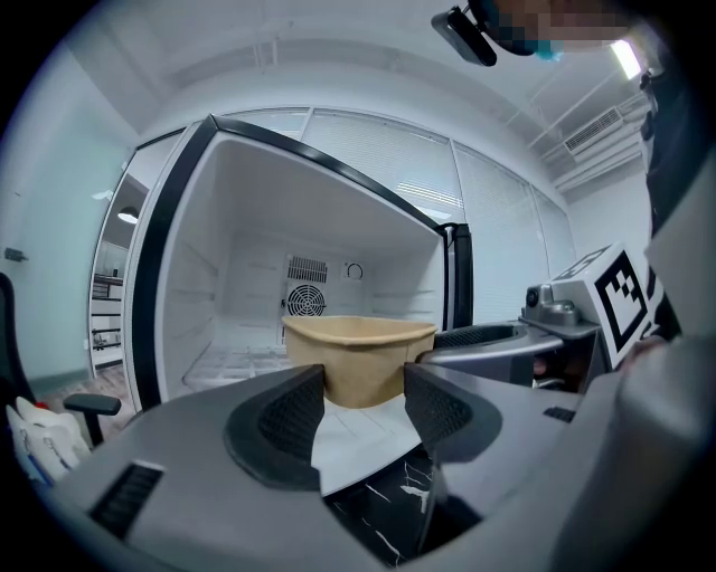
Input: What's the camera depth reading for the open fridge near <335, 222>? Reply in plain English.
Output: About 277 mm from the camera.
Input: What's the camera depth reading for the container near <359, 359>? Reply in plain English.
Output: About 89 mm from the camera.
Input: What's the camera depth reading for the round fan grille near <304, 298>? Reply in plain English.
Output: About 346 mm from the camera.
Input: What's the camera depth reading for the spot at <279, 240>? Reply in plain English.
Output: About 328 mm from the camera.
